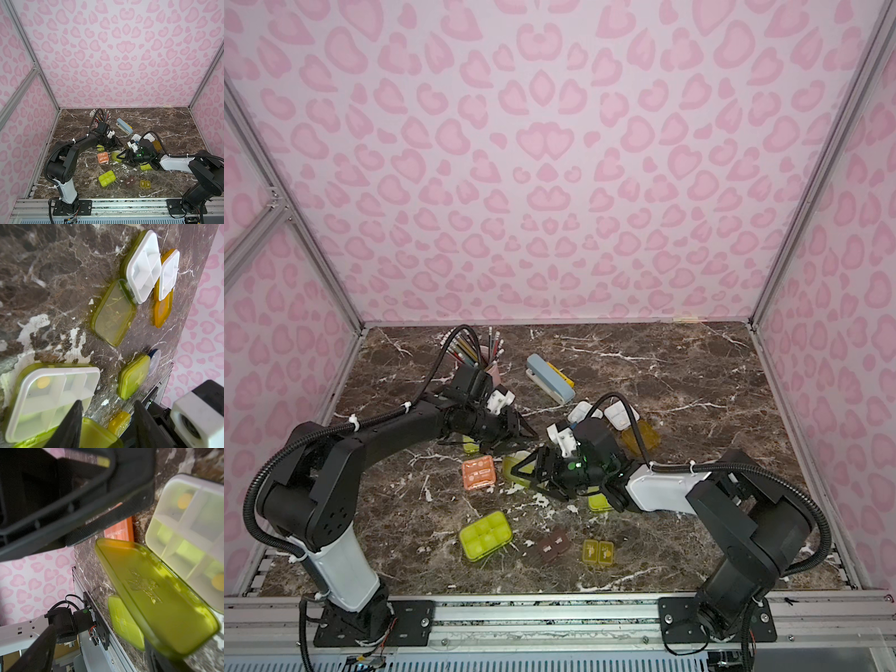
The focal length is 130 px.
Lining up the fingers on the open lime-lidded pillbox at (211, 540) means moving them eight centimetres right and six centimetres up.
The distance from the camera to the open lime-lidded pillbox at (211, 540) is nine centimetres.
